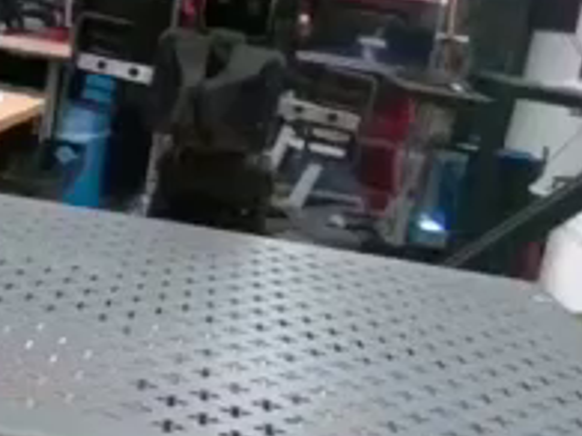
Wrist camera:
Does point (105,389) lie farther from the camera than point (335,383)?
no
Range to point (580,180), in millimetres?
Somewhere near 778mm.
Work out which of point (431,318) and point (458,276) is closer to the camera.
Point (431,318) is closer to the camera.
I'd like the distance from the camera to point (482,123). Report lengths in millimetres.
3757mm or so.
Distance of point (16,356) from the lens, in millimetres?
240mm from the camera.
How far would I have to move to get from point (335,383) to point (105,389) in a straight line, in millimetres?
I get 68mm.
